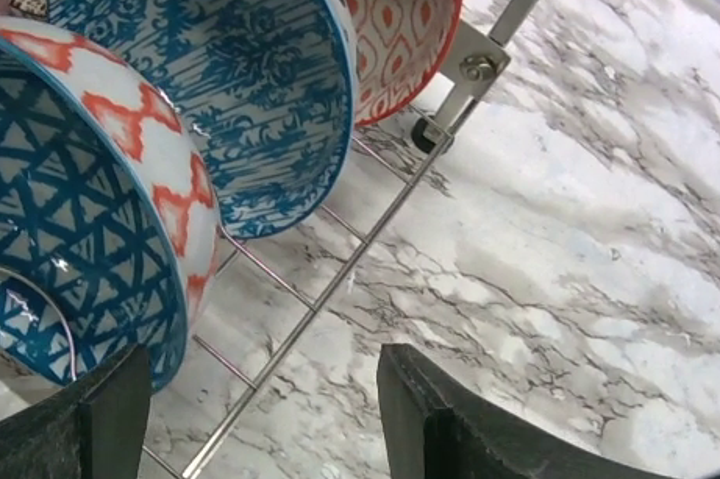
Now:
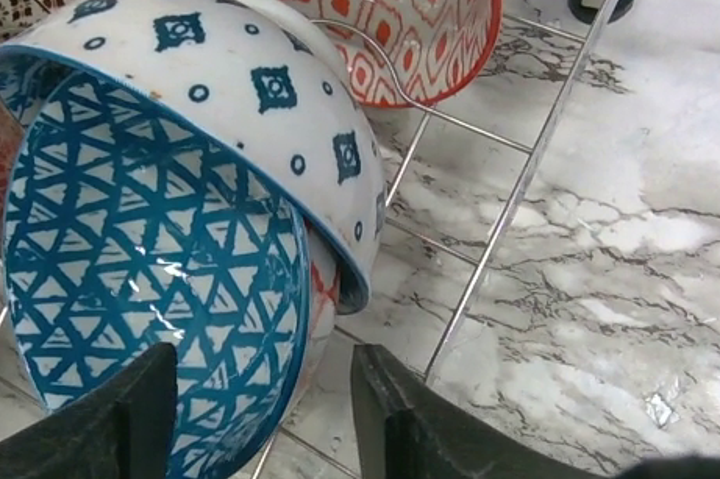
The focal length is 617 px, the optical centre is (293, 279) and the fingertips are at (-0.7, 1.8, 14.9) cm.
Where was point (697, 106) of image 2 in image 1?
[487, 219]
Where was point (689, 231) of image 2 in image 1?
[481, 292]
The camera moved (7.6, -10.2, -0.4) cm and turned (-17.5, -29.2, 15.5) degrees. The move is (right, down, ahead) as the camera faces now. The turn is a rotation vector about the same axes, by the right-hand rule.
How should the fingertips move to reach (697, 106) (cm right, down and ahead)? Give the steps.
In image 1: (487, 219)
Lens distortion: small
Without the rotation = (487, 219) rotated by (17.5, 29.2, -15.5) degrees = (929, -194)
Parallax in y = -194 - 106 = -300 px
Pixels from centre = -194 - 279 = -473 px
Depth = (focal length * move down - pixels from centre * move ahead) / parallax = (617 * (-10.2) - (-473) * (-0.4)) / (-300) = (-6293.4 - 189.2) / (-300) = -6482.6 / (-300) = 21.6 cm
Right of the camera ~ 14.3 cm
Down from the camera ~ -6.1 cm
Offset = (right, down, depth) - fingertips = (14.3, -6.1, 21.6) - (-0.7, 1.8, 14.9) = (15.0, -7.9, 6.7) cm
Between the fingers? no
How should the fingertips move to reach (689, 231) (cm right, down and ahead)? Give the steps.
In image 1: (481, 292)
Lens distortion: small
Without the rotation = (481, 292) rotated by (17.5, 29.2, -15.5) degrees = (928, -72)
Parallax in y = -72 - 231 = -303 px
Pixels from centre = -72 - 279 = -351 px
Depth = (focal length * move down - pixels from centre * move ahead) / parallax = (617 * (-10.2) - (-351) * (-0.4)) / (-303) = (-6293.4 - 140.4) / (-303) = -6433.8 / (-303) = 21.2 cm
Right of the camera ~ 13.8 cm
Down from the camera ~ -1.7 cm
Offset = (right, down, depth) - fingertips = (13.8, -1.7, 21.2) - (-0.7, 1.8, 14.9) = (14.5, -3.5, 6.3) cm
Between the fingers? no
